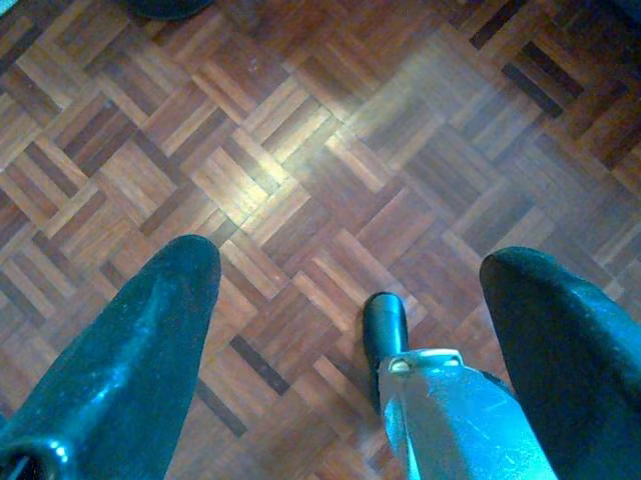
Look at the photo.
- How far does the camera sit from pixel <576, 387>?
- 2.6 in.
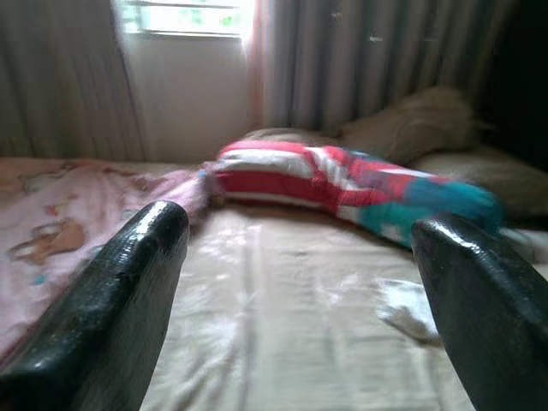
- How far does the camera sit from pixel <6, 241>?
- 33.0 in.
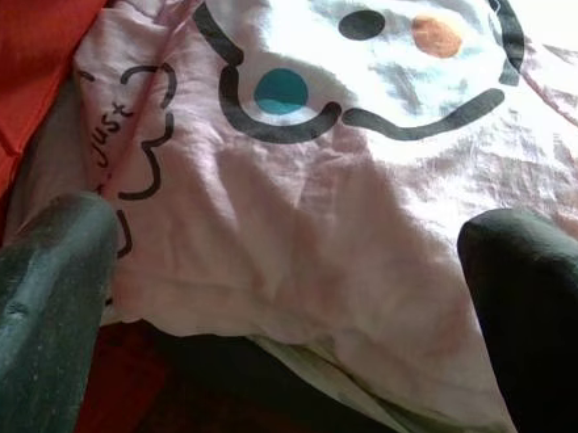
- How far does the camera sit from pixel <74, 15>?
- 11.3 in.
